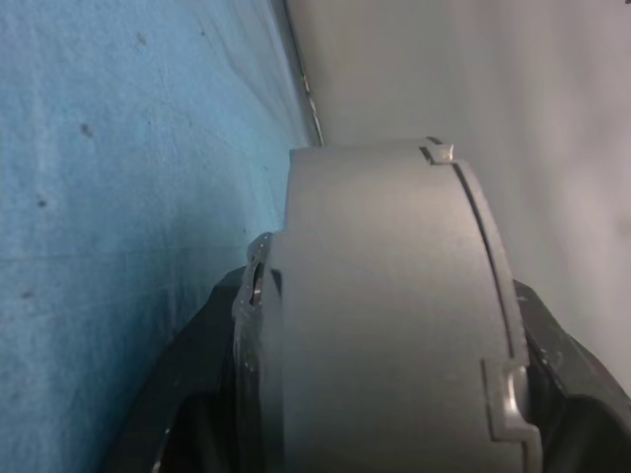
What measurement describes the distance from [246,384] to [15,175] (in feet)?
0.171

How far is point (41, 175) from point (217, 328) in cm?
4.3

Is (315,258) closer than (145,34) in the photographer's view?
Yes

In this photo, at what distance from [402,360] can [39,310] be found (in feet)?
0.188

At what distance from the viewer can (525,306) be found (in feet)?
0.247

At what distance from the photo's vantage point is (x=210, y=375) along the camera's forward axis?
64mm

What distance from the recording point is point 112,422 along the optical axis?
0.068 metres

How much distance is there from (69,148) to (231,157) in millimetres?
118

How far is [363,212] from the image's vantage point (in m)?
0.066

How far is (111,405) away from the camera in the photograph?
0.225 feet

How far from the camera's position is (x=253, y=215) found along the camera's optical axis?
20.5 cm

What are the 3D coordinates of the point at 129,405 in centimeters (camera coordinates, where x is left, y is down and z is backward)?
(3.5, 3.1, -7.2)

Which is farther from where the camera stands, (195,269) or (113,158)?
(195,269)

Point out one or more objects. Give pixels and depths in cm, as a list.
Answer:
- motor housing (385, 316): 5.8 cm

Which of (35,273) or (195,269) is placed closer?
(35,273)

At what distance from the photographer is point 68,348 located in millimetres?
64

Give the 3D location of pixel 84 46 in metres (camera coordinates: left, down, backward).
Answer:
(0.057, -0.047, -0.094)

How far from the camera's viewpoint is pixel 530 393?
0.215 feet
